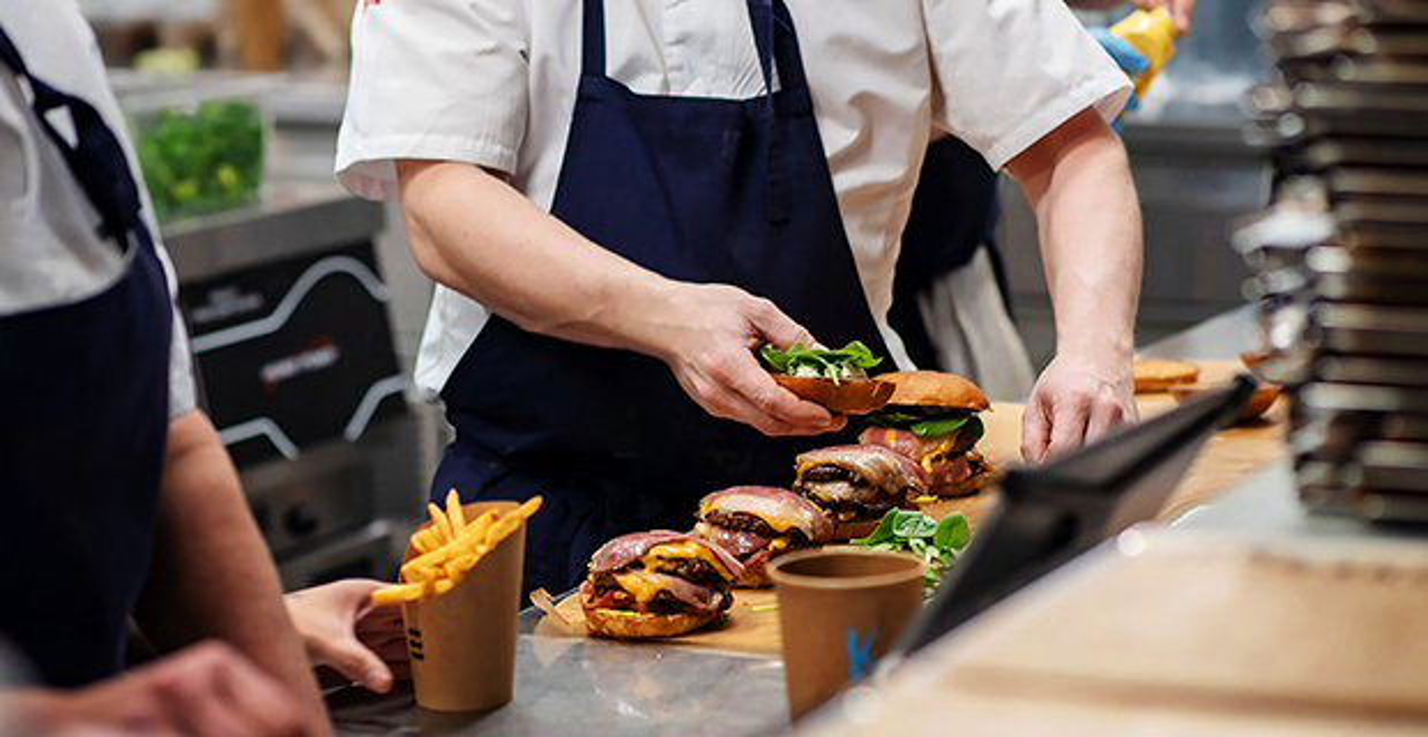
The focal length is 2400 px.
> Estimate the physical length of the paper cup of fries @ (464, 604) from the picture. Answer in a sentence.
The estimated length of the paper cup of fries @ (464, 604) is 0.12 m.
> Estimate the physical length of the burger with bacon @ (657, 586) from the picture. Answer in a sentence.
The estimated length of the burger with bacon @ (657, 586) is 0.10 m.
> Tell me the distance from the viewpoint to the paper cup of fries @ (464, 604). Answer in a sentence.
The depth at the paper cup of fries @ (464, 604) is 1.37 m.
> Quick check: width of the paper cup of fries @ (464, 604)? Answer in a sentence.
The width across the paper cup of fries @ (464, 604) works out to 0.08 m.
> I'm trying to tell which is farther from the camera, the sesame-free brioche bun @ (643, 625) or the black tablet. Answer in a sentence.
Between the sesame-free brioche bun @ (643, 625) and the black tablet, the one lying at greater depth is the sesame-free brioche bun.
